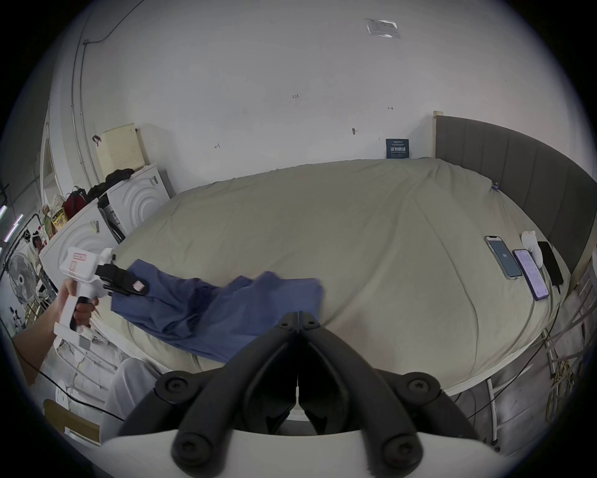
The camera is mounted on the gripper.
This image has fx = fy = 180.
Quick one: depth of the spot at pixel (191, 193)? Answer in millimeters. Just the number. 1094
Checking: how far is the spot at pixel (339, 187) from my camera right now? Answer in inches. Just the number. 25.3
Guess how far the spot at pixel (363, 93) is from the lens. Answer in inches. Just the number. 32.5
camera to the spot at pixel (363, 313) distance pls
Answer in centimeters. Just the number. 25.1
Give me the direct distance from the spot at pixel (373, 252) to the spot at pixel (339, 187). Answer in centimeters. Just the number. 36.8
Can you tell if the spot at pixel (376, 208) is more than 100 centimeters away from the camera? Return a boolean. false
